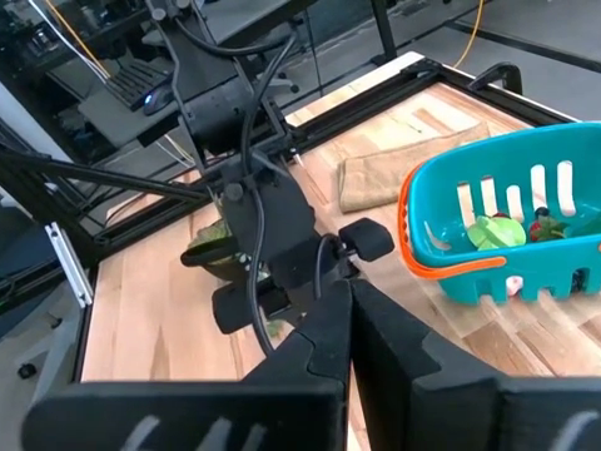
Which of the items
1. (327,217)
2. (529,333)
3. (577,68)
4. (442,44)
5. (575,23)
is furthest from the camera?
(442,44)

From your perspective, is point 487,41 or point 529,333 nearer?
point 529,333

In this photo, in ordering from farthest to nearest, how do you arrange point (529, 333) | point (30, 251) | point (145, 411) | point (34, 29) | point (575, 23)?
point (34, 29) → point (575, 23) → point (30, 251) → point (529, 333) → point (145, 411)

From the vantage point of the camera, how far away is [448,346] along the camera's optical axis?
0.224 feet

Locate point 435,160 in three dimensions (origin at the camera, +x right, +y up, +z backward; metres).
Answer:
(0.149, 0.071, -0.444)

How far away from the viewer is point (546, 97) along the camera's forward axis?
207.4cm

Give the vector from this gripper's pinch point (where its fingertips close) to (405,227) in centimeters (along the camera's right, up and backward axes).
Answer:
(9.2, 1.7, -30.4)

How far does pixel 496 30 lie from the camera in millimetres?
2779

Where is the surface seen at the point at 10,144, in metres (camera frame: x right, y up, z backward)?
(-0.448, 0.125, -0.640)

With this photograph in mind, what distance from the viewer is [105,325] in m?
0.62

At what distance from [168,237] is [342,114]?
0.40 m

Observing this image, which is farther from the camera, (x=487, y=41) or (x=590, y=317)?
(x=487, y=41)

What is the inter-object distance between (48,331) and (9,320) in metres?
0.81

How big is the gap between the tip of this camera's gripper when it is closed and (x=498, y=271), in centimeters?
28.1

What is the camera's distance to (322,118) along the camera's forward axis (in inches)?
31.85

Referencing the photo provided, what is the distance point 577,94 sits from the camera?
199.6cm

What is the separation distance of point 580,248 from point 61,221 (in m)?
0.75

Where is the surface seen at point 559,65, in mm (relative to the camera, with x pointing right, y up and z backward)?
(1460, 902, -2227)

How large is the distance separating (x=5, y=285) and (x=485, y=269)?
86.6cm

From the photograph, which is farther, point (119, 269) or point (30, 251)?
point (30, 251)

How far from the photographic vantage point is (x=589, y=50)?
2206 millimetres

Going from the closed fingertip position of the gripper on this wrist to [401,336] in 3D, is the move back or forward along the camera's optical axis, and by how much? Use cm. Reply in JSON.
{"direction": "back", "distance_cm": 3.7}

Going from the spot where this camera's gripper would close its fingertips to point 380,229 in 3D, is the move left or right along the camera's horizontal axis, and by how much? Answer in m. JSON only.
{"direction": "right", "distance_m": 0.052}

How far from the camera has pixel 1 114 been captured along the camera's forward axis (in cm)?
312.3

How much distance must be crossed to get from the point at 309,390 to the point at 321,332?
0.126 ft

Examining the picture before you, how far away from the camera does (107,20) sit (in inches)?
130.94

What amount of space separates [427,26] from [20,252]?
10.548 feet
